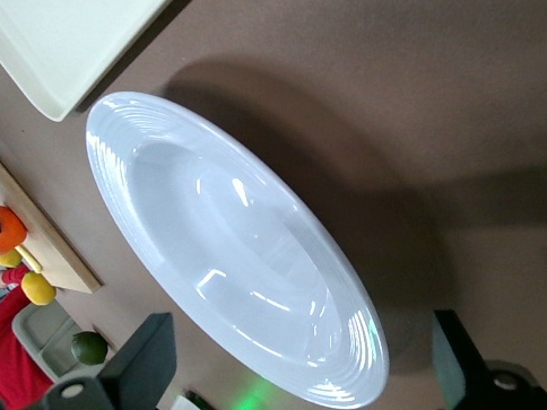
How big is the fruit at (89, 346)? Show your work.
True size ~ 6.8 cm
Opposite edges: (89, 331), (89, 364)
Apparent size = 364 - 331 = 33 px
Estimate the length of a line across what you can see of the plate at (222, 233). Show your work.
True size ~ 20.1 cm
Opposite edges: (93, 106), (380, 393)
Apparent size = sqrt((380 - 93)**2 + (393 - 106)**2) = 406 px
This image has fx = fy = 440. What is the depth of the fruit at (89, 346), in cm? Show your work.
Depth = focal length * true size / apparent size = 440 * 6.8 / 33 = 90.7 cm
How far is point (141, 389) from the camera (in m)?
0.123
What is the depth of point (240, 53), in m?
0.192
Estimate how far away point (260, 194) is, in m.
0.186
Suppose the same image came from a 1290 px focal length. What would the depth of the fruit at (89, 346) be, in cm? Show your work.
Depth = focal length * true size / apparent size = 1290 * 6.8 / 33 = 265.8 cm
